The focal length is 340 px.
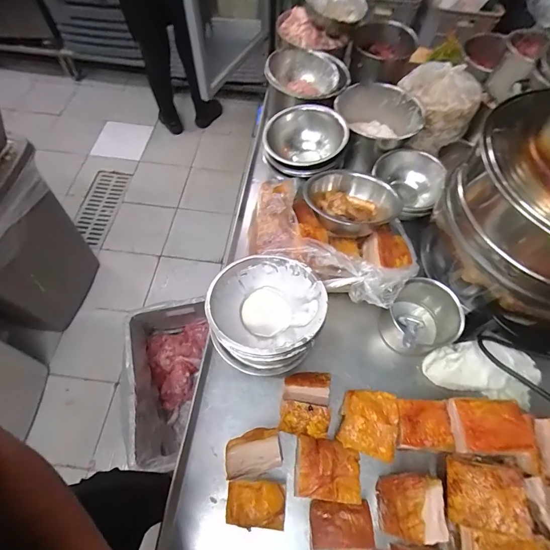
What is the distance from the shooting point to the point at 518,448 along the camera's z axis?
45.9 centimetres

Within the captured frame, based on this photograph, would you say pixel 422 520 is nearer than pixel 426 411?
Yes

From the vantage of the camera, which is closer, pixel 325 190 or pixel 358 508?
pixel 358 508

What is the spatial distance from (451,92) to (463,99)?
52 millimetres

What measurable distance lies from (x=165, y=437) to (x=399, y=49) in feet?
4.718

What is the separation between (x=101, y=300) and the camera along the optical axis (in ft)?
5.181

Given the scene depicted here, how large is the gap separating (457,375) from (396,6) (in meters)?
1.970

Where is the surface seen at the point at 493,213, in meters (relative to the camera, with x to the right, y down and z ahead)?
(0.320, -0.090, 0.503)

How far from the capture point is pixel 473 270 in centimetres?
54.2

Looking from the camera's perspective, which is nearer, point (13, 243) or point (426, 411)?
point (426, 411)

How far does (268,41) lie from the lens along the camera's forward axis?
1.987m

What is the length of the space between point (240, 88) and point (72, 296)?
1600 mm

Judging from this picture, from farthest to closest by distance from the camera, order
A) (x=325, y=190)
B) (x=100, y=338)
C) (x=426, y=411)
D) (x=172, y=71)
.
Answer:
(x=172, y=71), (x=100, y=338), (x=325, y=190), (x=426, y=411)

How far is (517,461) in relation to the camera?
19.44 inches

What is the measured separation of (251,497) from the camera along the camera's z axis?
45.8 cm

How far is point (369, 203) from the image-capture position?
0.650 metres

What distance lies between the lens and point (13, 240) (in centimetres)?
106.7

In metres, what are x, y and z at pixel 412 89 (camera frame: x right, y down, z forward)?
(0.316, -0.426, 0.790)

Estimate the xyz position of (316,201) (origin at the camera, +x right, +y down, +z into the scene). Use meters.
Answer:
(0.080, -0.139, 0.654)

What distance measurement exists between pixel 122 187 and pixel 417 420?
1.948 metres

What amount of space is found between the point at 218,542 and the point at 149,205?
1.651m

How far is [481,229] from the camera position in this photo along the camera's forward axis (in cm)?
52.1

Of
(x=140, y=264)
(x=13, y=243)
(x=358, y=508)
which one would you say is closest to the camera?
(x=358, y=508)
